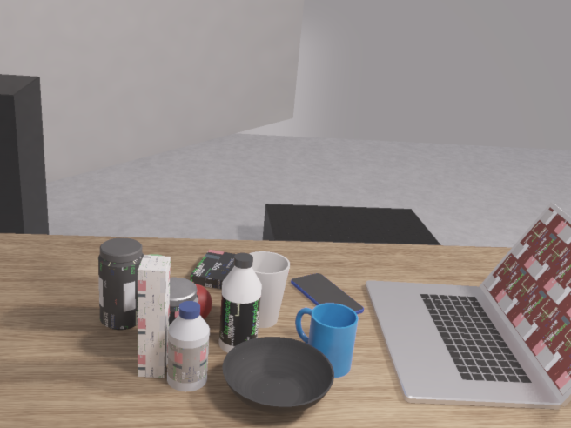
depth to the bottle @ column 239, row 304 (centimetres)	95.0
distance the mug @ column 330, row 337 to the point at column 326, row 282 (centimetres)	30.1
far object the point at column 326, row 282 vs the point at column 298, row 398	point at column 326, row 282
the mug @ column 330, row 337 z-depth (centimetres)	92.5
